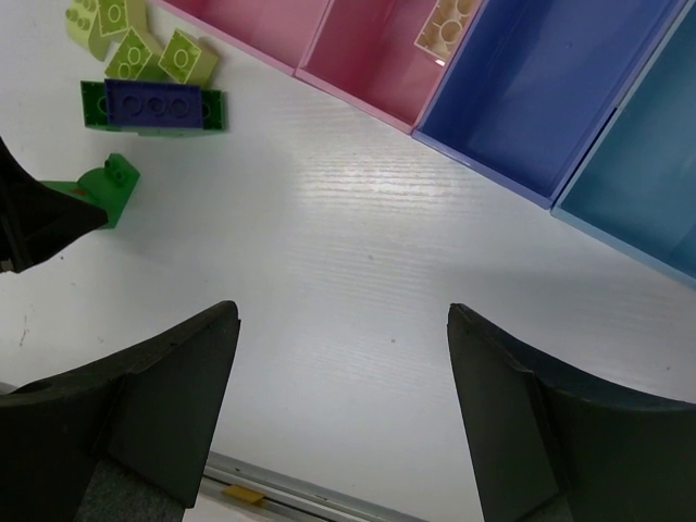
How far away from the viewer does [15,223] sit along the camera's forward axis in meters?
0.287

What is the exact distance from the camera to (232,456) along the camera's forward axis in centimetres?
38.2

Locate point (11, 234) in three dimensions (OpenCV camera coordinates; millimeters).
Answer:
(-235, -16, 286)

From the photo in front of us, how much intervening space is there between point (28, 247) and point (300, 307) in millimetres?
199

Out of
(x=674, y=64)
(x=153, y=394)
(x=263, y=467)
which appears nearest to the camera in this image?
(x=153, y=394)

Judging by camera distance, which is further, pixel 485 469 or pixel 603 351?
pixel 603 351

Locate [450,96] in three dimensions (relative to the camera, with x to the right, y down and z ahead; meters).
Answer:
(0.048, -0.084, 0.221)

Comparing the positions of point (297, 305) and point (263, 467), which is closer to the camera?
point (297, 305)

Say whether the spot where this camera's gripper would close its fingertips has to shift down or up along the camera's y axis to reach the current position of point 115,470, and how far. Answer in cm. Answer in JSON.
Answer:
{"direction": "down", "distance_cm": 2.0}

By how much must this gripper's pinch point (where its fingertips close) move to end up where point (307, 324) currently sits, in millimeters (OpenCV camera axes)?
(-33, 33, 185)

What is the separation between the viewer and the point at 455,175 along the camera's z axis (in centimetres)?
27.7

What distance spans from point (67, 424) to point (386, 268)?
248 mm

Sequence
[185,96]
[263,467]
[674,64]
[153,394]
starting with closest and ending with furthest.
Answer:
[153,394]
[674,64]
[185,96]
[263,467]

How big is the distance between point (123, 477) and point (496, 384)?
0.259ft

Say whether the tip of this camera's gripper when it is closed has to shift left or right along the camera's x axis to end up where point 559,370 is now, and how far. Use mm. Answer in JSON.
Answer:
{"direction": "right", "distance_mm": 47}

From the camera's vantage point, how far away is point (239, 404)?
14.59 inches

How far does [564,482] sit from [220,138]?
1.104 feet

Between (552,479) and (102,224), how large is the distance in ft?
1.212

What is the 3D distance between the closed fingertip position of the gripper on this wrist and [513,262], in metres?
0.162

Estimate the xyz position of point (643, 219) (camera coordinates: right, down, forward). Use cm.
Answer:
(16.2, -2.2, 23.9)

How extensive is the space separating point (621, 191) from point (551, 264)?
5.6 cm

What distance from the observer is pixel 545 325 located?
26.9cm

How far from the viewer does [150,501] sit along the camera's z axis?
90 millimetres

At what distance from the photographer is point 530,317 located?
27.1 cm

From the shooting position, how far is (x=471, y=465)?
0.300 metres

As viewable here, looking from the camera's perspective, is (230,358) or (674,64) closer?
(230,358)

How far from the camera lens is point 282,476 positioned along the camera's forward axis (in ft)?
1.195
